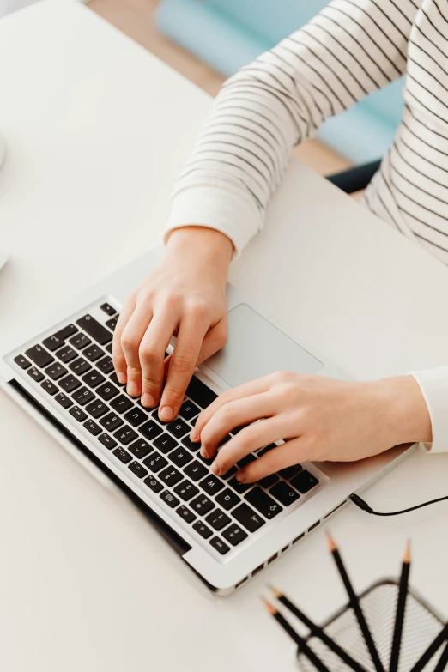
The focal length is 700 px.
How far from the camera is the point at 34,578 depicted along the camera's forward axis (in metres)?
0.54

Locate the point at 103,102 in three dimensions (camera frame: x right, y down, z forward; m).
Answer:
(-0.15, -0.30, 0.89)

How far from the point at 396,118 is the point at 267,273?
1212 mm

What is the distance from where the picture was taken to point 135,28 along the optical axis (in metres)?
2.13

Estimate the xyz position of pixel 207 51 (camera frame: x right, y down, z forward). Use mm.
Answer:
(-47, -806, 1996)

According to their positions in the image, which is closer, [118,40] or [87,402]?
[87,402]

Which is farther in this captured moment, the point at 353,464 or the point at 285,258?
the point at 285,258

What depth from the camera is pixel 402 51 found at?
851 millimetres

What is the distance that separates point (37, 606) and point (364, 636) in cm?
25

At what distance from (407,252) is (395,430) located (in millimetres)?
240

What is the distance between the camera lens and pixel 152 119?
2.89ft

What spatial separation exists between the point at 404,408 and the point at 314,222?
10.3 inches

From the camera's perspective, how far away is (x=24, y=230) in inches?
30.2

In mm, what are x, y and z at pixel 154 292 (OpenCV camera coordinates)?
(-67, -42, 682)

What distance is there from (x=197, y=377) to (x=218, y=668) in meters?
0.25

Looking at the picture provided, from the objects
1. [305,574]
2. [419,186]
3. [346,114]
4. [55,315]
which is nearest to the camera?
[305,574]

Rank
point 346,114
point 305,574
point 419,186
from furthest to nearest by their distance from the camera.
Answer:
1. point 346,114
2. point 419,186
3. point 305,574

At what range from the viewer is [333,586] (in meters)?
0.54

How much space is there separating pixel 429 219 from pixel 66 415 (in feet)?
1.60

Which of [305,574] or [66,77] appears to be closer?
[305,574]

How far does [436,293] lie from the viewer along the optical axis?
29.0 inches

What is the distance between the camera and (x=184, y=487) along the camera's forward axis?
568 millimetres

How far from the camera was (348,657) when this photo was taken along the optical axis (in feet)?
1.31
